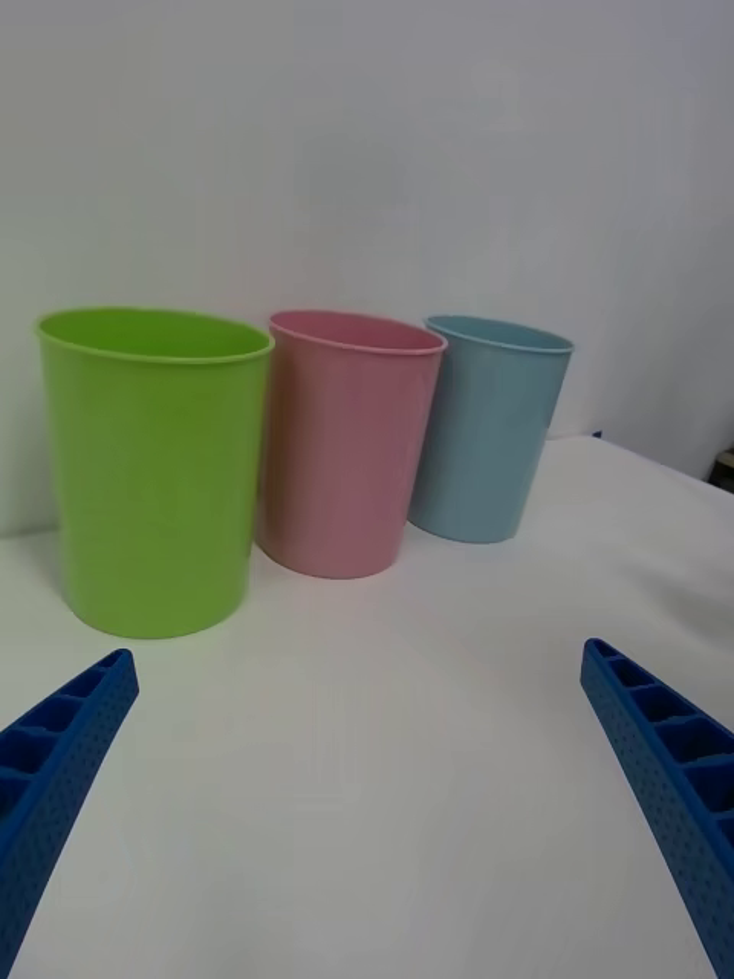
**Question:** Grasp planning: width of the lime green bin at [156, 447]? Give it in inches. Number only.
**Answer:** 5.3

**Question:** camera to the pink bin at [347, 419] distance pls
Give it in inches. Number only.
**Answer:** 19.0

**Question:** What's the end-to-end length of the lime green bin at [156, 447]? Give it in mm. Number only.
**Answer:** 258

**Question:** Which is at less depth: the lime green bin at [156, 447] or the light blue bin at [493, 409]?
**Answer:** lime green bin

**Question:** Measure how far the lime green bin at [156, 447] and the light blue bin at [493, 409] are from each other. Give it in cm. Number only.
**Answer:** 32.6

